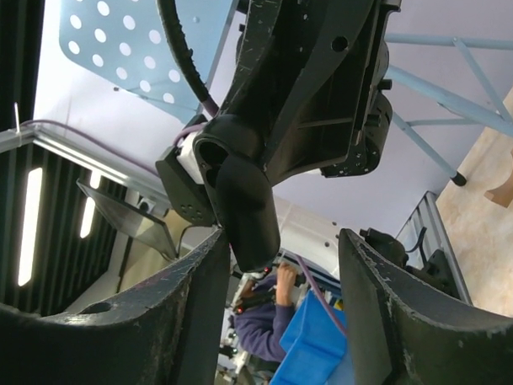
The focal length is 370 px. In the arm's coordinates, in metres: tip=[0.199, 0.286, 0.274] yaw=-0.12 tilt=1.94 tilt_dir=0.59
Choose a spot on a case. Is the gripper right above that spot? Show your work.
Case: at (243, 198)
Spot straight below the gripper: right of the image
Error right in the image ~ 0.006 m (measured parallel to the ground, though from here the point appears left of the landing spot)
Error up in the image ~ -0.014 m
Image right, in the arm's axes = (cos(yaw), sin(yaw)) = (cos(-0.12), sin(-0.12)) = (0.993, -0.120)
Image up, in the arm's axes = (-sin(yaw), cos(yaw)) = (0.120, 0.993)
Move = error right * image right + error up * image up = 0.006 * (0.993, -0.120) + (-0.014) * (0.120, 0.993) = (0.004, -0.015) m
Target = tip + move = (0.199, 0.286) + (0.004, -0.015) = (0.203, 0.271) m
Distance to move = sqrt(0.004**2 + (-0.015)**2) = 0.016 m
Lined up (within 0.02 m)? 0.016 < 0.02, so yes
